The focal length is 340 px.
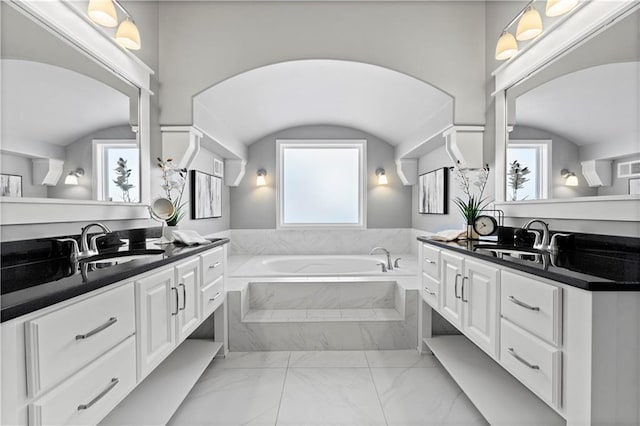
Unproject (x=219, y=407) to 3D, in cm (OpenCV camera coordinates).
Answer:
(-59, 115, 202)

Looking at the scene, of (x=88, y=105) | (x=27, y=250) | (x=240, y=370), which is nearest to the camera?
(x=27, y=250)

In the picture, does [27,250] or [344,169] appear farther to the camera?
[344,169]

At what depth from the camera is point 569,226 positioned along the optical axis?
6.33ft

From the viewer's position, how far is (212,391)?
2.19 m

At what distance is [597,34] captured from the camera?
1726mm

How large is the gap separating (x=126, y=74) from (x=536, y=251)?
2.74 meters

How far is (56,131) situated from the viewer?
161cm

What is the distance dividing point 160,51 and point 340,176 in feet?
9.29

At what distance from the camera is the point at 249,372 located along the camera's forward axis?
2.43 meters

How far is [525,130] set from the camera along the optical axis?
7.56 feet

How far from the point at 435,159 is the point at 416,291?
1812 millimetres

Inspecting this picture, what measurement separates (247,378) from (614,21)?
114 inches

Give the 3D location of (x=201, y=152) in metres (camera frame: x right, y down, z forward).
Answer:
(-1.29, -0.66, 3.71)

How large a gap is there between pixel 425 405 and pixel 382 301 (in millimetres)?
1154

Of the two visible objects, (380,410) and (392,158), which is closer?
(380,410)

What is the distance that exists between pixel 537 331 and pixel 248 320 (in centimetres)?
213

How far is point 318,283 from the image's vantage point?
312 cm

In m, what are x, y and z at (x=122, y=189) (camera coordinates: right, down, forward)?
(-1.27, -0.15, 2.19)

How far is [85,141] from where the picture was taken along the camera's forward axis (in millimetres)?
1806

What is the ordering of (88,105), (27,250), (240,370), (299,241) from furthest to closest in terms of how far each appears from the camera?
1. (299,241)
2. (240,370)
3. (88,105)
4. (27,250)

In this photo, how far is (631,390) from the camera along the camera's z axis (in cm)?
109

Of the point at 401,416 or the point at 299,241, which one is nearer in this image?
the point at 401,416
